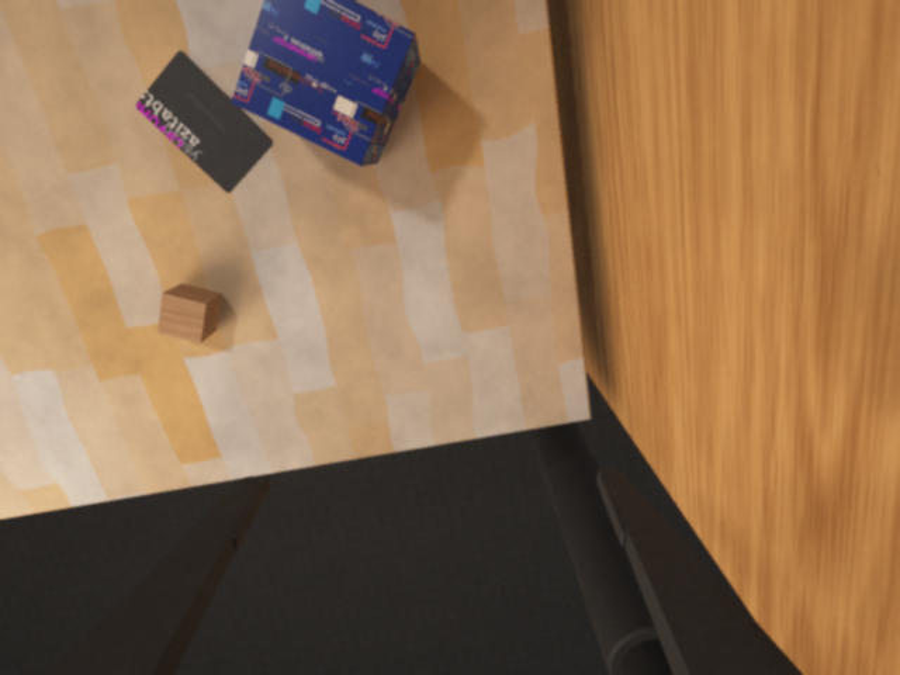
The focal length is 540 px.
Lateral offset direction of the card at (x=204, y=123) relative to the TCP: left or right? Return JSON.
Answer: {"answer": "left"}
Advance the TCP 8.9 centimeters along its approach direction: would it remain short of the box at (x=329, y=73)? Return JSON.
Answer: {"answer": true}
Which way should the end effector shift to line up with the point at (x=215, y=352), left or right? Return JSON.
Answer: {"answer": "left"}
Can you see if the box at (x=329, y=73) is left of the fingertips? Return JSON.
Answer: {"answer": true}
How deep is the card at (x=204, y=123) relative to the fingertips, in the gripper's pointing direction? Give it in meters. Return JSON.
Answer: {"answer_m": 0.280}
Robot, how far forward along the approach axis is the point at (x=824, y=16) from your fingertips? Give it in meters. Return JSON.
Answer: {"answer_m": 0.043}
